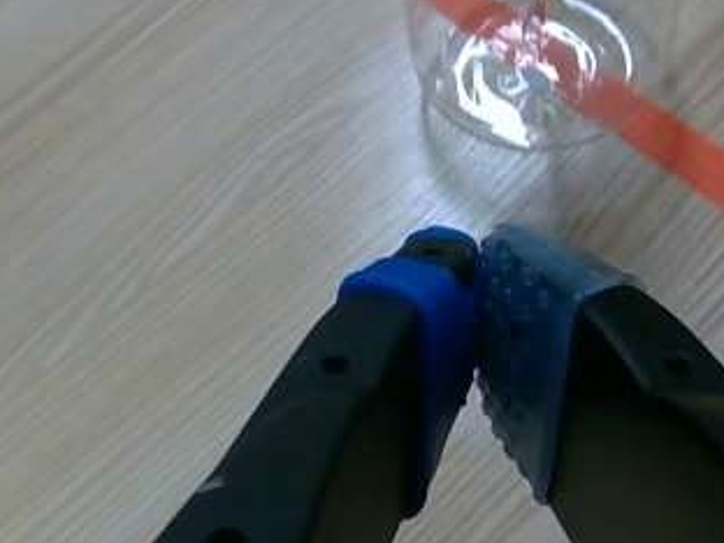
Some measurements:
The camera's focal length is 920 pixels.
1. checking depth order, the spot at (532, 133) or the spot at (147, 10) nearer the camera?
It's the spot at (532, 133).
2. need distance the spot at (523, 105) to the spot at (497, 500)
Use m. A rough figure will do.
I get 0.13 m.
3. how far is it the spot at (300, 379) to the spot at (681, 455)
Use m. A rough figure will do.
roughly 0.03 m
